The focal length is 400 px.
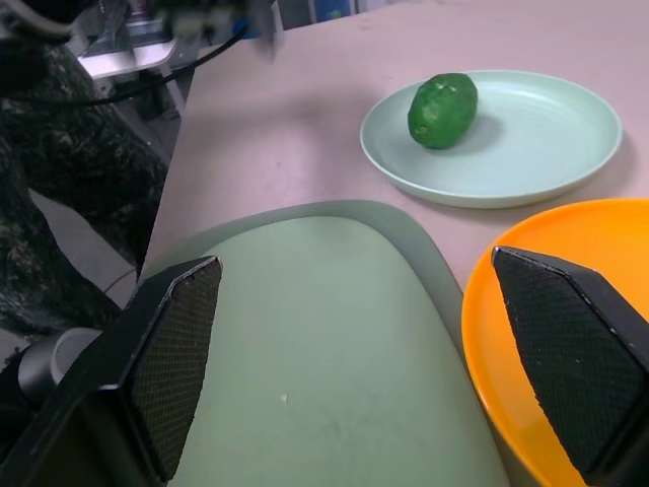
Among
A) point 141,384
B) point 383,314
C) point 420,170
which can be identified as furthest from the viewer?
point 420,170

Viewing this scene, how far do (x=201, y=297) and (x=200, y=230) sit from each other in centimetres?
24.6

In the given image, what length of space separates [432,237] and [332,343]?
0.335ft

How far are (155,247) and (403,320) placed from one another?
0.666 feet

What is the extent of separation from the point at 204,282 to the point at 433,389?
14.8cm

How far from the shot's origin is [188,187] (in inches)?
14.58

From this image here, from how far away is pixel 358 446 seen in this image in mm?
182

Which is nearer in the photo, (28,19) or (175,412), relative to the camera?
(175,412)

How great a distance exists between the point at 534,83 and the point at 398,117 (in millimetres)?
130

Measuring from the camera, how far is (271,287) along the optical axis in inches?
10.22

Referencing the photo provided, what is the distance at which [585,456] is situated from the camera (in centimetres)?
6.8

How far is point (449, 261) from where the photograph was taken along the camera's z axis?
0.25 metres

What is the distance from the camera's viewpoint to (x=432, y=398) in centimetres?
19.2

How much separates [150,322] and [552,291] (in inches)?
2.92

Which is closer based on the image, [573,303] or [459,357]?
[573,303]

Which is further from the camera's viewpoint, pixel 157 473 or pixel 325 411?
pixel 325 411

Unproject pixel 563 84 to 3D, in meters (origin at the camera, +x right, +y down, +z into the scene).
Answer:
(0.215, -0.139, 0.346)

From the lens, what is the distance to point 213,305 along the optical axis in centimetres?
9.7

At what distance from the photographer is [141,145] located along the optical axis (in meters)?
0.70

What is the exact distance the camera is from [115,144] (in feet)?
2.06

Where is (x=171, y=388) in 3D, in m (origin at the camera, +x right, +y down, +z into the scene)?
(-0.026, 0.025, 0.069)

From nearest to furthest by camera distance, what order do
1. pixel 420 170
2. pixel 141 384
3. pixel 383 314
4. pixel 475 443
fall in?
pixel 141 384
pixel 475 443
pixel 383 314
pixel 420 170

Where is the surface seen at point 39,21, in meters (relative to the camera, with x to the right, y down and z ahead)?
(-0.207, -0.163, 0.292)
